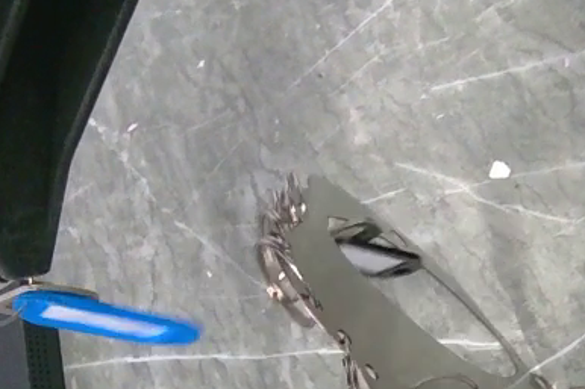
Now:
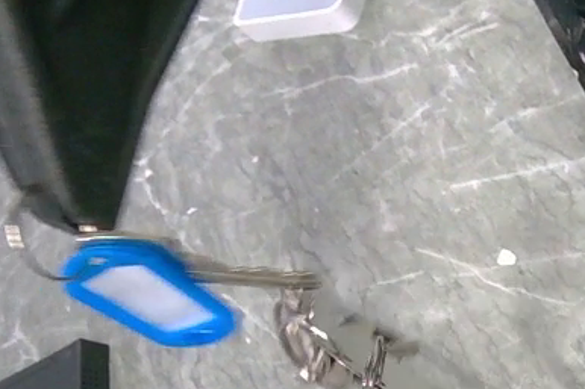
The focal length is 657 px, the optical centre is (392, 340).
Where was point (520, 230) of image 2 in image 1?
[514, 138]
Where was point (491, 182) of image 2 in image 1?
[479, 82]
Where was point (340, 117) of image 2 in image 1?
[297, 9]
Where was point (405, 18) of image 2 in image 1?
out of view
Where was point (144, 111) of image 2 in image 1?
moved
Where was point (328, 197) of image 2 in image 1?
[289, 106]
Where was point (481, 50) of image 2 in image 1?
out of view
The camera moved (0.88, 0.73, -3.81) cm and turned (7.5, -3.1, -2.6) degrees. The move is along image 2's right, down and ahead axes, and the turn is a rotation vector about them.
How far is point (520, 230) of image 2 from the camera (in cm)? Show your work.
Match in image 1: (514, 138)
Lens distortion: small
Without the rotation = (514, 138) rotated by (-7.5, 3.1, 2.6) degrees = (554, 234)
Parallax in x = 554 - 520 = 34 px
Pixels from centre = 554 - 392 = 162 px
Depth = (focal length * move right - pixels from centre * move ahead) / parallax = (657 * 0.88 - 162 * (-3.81)) / 34 = (578.16 - (-617.22)) / 34 = 1195.38 / 34 = 35.2 cm
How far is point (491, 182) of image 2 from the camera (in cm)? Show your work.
Match in image 1: (479, 82)
Lens distortion: small
Without the rotation = (479, 82) rotated by (-7.5, 3.1, 2.6) degrees = (521, 180)
Parallax in x = 521 - 491 = 30 px
Pixels from centre = 521 - 392 = 129 px
Depth = (focal length * move right - pixels from centre * move ahead) / parallax = (657 * 0.88 - 129 * (-3.81)) / 30 = (578.16 - (-491.49)) / 30 = 1069.65 / 30 = 35.7 cm
